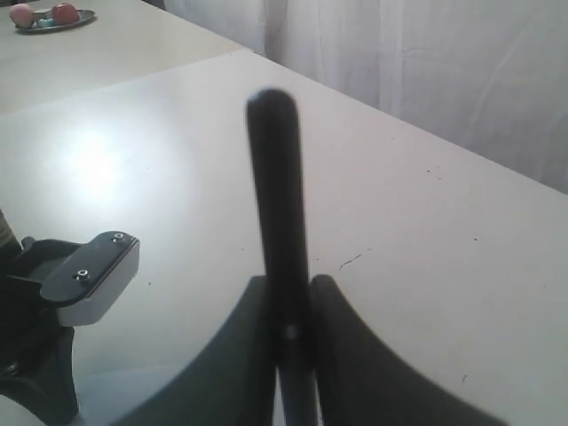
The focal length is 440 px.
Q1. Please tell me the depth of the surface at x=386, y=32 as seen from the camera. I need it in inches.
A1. 32.3 in.

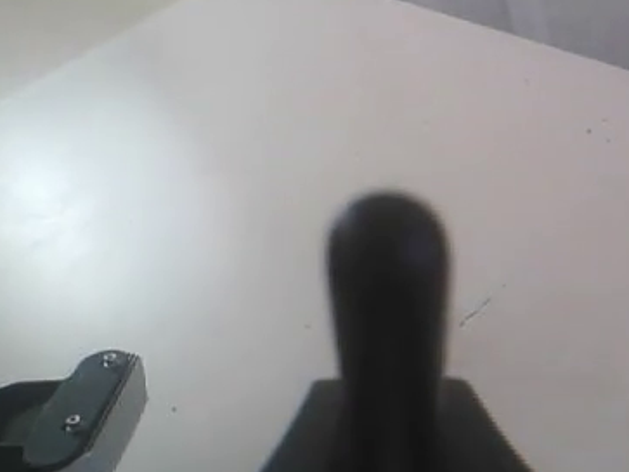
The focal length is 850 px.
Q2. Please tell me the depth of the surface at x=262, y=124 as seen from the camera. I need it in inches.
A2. 32.8 in.

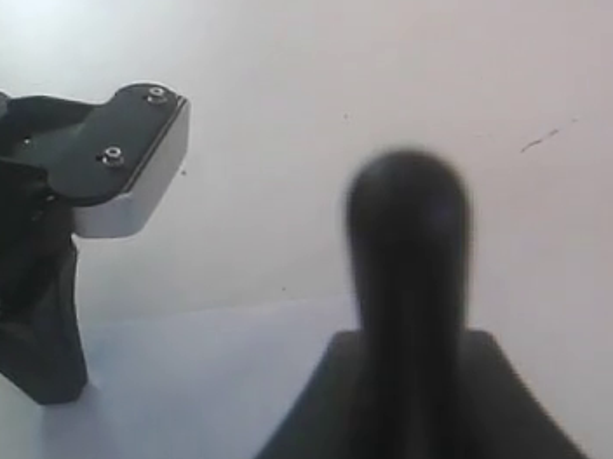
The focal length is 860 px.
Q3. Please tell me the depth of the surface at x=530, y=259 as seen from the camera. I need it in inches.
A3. 17.1 in.

